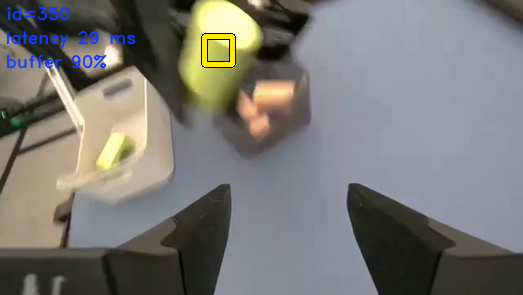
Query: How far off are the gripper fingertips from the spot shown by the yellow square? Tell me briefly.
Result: My estimate: 3.0 inches.
